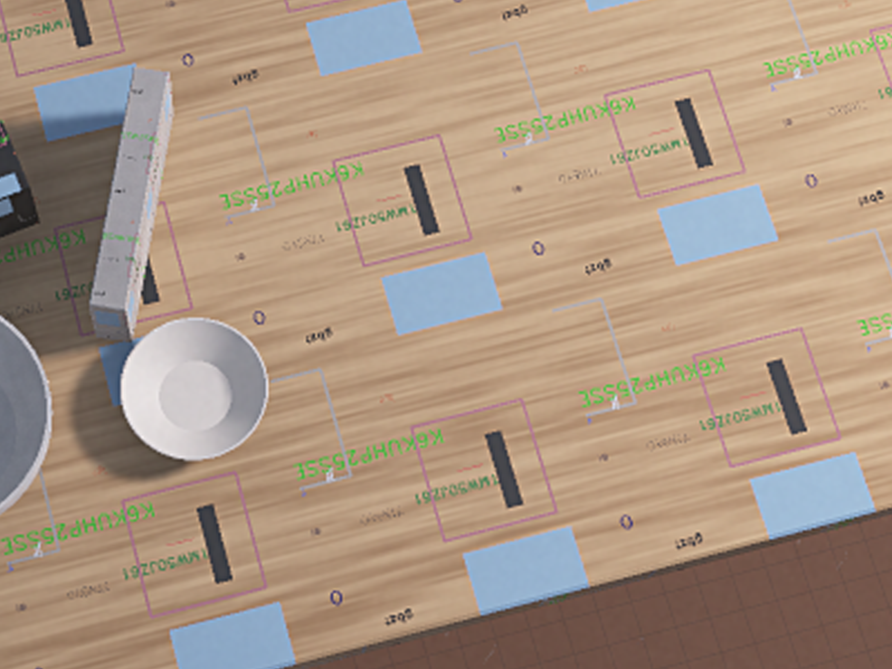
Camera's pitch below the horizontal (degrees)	71
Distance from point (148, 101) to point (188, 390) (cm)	16.0
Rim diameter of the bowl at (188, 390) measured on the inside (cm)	7.8
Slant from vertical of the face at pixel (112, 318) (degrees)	1
